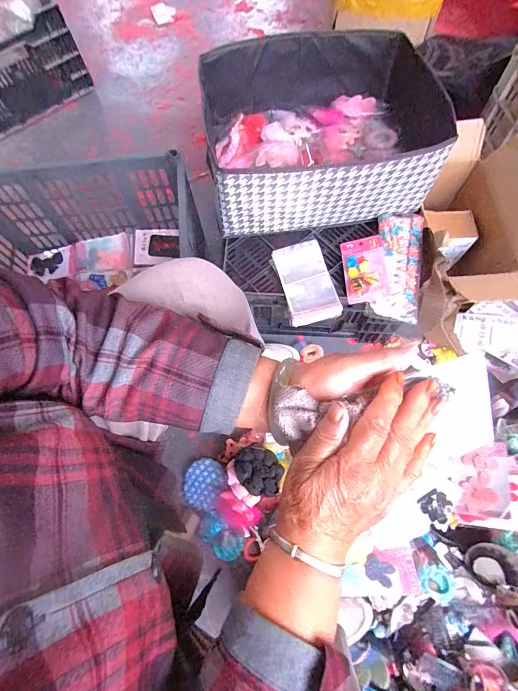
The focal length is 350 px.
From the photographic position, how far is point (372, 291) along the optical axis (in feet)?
2.155

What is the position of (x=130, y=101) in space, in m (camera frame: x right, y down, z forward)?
(-0.442, -0.837, 1.213)

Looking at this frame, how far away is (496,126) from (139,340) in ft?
3.477

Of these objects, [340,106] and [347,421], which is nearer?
[347,421]

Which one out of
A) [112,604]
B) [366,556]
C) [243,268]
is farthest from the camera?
[243,268]

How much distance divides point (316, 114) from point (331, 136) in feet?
0.170

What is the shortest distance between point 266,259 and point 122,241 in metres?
0.431

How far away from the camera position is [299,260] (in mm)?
714

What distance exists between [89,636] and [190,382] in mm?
164

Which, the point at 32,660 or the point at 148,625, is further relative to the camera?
the point at 148,625

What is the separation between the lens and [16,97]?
1.133 m

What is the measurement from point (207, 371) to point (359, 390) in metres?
0.122

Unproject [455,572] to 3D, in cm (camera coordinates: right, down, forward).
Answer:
(37.4, 43.3, 67.5)

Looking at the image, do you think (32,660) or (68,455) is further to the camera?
(68,455)

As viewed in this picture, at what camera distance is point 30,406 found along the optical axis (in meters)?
0.234

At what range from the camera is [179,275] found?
0.368 m

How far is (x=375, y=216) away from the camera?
0.721 meters

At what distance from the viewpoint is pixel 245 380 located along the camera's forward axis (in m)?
0.289

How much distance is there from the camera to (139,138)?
1193mm

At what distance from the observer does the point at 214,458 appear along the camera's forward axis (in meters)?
0.751

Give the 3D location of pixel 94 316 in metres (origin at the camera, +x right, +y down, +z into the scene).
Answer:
(-0.138, -0.024, 0.295)

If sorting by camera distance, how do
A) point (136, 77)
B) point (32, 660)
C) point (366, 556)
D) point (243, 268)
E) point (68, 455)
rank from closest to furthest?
point (32, 660)
point (68, 455)
point (366, 556)
point (243, 268)
point (136, 77)

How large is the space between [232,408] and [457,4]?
1.656 meters
